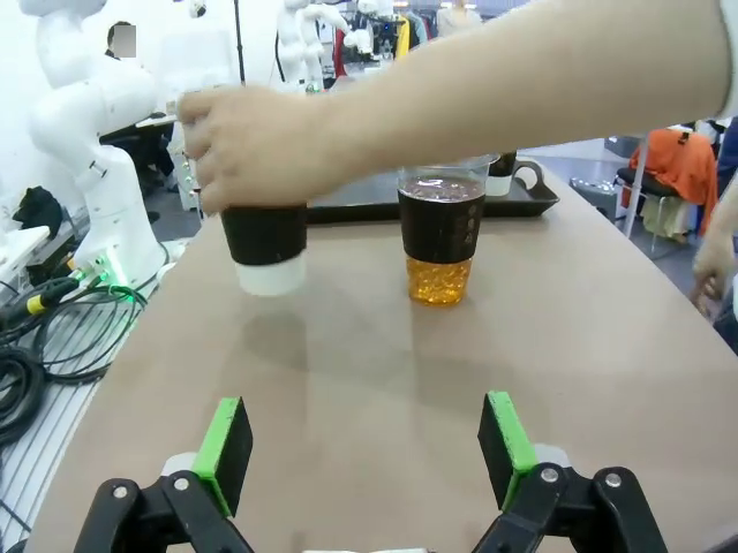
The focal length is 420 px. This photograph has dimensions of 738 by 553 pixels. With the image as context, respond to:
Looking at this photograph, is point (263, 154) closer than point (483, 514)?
No

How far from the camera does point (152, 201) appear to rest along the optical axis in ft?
10.899

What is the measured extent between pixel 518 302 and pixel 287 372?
8.80 inches

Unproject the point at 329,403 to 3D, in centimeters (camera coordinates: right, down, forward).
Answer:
(-2.9, 8.3, 29.1)

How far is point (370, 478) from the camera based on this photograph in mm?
237

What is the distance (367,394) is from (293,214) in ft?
0.487

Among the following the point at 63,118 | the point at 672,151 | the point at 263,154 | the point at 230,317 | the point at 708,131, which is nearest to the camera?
the point at 263,154

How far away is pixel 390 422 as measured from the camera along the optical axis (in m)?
0.275

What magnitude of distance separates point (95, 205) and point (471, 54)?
683 mm

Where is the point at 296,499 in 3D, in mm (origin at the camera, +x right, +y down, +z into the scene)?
(-44, 127, 226)

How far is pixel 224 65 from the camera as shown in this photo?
2155mm

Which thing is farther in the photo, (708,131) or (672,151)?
(708,131)

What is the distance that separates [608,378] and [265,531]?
0.272 meters

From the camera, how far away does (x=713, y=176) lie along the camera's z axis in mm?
1926

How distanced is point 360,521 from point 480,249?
34.6 cm

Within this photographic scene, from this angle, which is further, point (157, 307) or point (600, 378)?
point (157, 307)

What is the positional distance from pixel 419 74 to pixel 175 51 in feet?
7.862

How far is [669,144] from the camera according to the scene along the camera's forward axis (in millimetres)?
2058

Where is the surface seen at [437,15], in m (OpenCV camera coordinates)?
(0.707, -2.863, 3.696)

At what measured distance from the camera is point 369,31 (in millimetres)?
2365

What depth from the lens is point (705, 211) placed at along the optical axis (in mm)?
2080

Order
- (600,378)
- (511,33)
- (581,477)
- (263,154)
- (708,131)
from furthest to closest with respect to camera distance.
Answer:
(708,131)
(600,378)
(263,154)
(511,33)
(581,477)

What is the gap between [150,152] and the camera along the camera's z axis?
10.211ft
